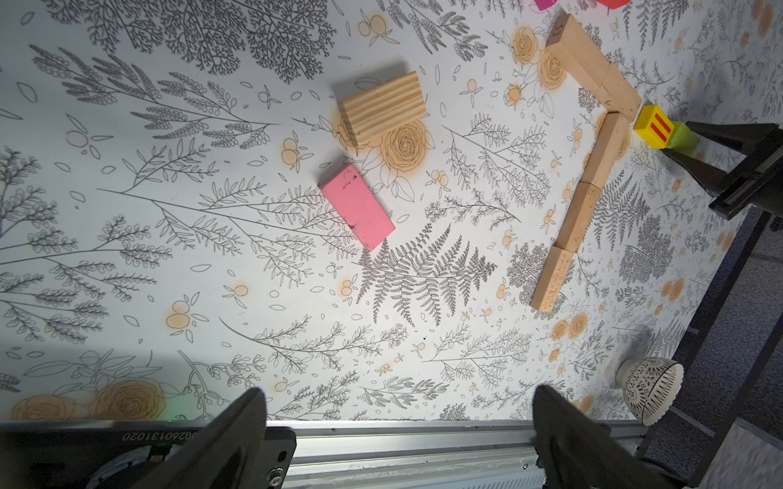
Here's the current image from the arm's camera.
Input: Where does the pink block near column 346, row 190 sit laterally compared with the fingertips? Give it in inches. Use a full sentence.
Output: The off-center distance of the pink block near column 346, row 190 from the gripper centerline is 1.4 in to the left.
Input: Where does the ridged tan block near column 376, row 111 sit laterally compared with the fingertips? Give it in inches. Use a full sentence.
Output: The off-center distance of the ridged tan block near column 376, row 111 from the gripper centerline is 0.5 in to the left.
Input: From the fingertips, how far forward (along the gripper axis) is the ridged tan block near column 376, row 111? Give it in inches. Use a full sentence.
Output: The approach-axis offset between the TCP and the ridged tan block near column 376, row 111 is 5.9 in.
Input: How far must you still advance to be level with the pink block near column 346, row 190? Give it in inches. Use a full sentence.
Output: The remaining forward travel before the fingers are even with the pink block near column 346, row 190 is 5.2 in.
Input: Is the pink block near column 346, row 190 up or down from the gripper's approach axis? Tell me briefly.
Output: The gripper should go up.
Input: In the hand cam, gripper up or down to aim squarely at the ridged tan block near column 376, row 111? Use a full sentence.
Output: Seen from the hand camera, aiming at the ridged tan block near column 376, row 111 calls for a shift up.
